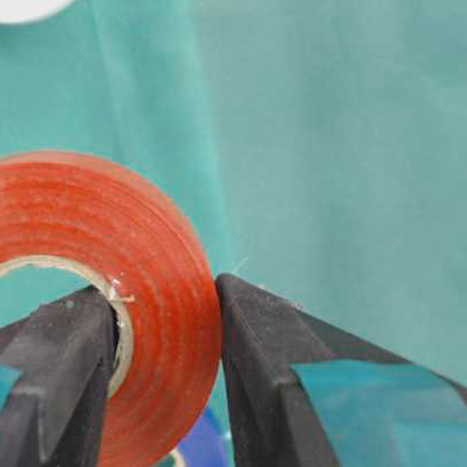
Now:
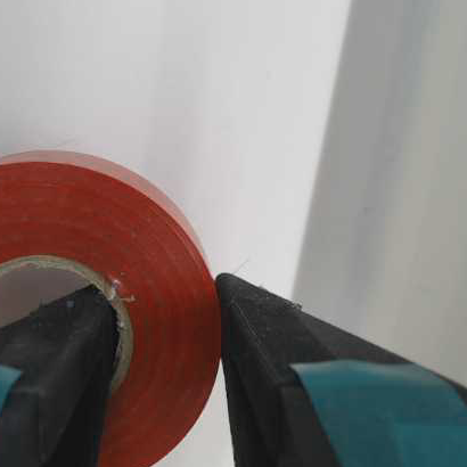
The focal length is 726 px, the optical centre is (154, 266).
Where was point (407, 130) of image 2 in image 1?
out of view
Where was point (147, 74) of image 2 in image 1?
out of view
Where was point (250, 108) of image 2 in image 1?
out of view
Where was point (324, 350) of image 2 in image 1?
on the gripper
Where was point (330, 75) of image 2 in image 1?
out of view
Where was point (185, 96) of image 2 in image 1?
out of view
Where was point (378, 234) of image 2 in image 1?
out of view
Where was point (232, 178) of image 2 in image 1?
out of view
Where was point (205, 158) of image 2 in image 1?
out of view
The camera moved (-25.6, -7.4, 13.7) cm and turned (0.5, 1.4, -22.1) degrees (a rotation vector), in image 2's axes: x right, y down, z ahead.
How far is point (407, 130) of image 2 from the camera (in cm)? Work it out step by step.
In image 1: out of view, so can't triangulate
Depth ~ 16.4 cm
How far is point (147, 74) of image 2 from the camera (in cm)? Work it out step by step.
In image 1: out of view, so can't triangulate
Depth ~ 16.9 cm
